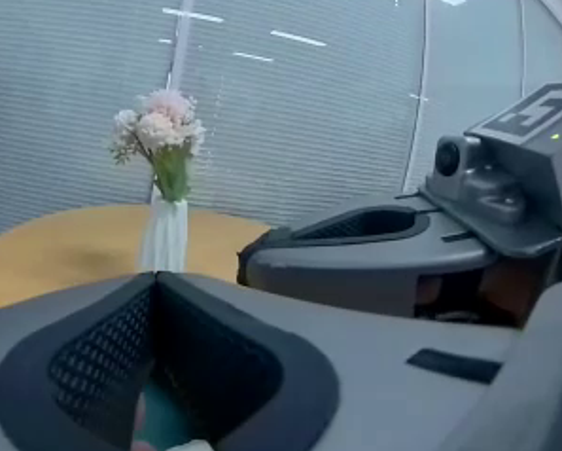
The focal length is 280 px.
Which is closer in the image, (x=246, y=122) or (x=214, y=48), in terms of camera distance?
(x=214, y=48)

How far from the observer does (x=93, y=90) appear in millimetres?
712

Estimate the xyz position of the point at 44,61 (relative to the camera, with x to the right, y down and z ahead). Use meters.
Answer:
(-0.746, -0.501, 0.598)

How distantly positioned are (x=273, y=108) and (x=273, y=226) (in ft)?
1.496

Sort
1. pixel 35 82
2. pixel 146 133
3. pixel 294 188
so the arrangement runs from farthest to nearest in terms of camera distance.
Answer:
1. pixel 294 188
2. pixel 35 82
3. pixel 146 133

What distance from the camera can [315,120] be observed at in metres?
1.091

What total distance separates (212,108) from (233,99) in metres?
0.083

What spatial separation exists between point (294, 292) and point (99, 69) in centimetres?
94.9

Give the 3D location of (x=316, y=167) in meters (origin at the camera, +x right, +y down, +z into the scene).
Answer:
(0.146, -0.220, 1.170)

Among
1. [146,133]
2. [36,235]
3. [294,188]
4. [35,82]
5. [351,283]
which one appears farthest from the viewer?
[294,188]

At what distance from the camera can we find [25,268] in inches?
15.88

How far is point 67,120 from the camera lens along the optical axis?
71.3cm

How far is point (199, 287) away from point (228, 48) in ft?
3.210

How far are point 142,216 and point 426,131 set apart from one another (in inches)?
51.91

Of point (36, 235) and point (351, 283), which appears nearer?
point (351, 283)

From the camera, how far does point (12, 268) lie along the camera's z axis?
387 mm

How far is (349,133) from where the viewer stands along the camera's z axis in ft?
3.866

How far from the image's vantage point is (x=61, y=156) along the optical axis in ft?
2.468

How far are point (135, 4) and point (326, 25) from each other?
733 mm

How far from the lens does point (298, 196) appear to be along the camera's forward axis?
118.2 cm

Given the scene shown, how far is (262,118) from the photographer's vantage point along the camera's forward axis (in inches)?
39.28

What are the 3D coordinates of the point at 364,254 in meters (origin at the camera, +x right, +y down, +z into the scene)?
(0.036, 0.013, 0.136)

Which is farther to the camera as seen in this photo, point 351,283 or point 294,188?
point 294,188
